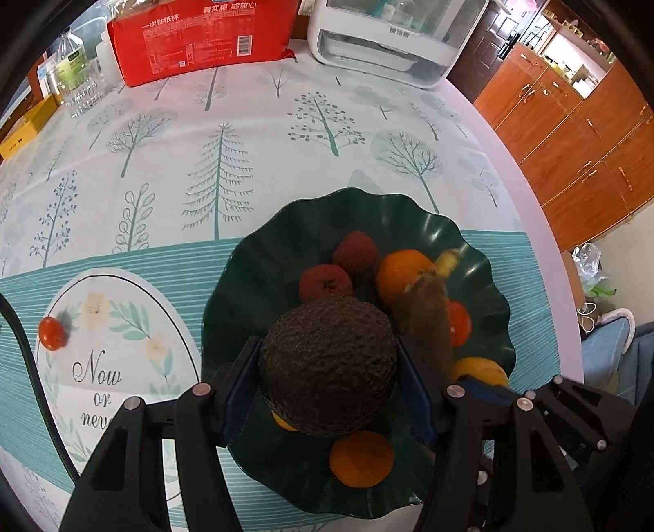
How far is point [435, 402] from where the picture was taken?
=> About 69 millimetres.
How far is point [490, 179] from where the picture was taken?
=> About 286 millimetres.
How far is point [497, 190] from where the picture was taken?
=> About 281 millimetres.
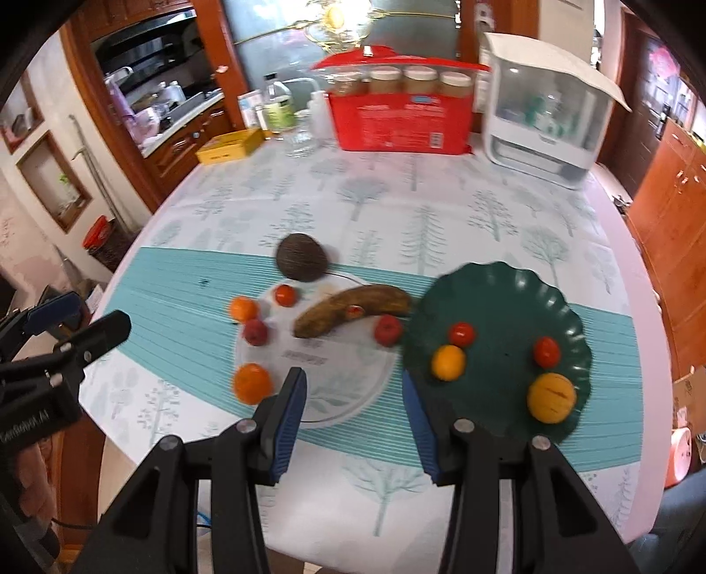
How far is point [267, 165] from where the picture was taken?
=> About 549 millimetres.
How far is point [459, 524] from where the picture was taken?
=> About 42 millimetres.
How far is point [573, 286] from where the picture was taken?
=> About 303 millimetres.
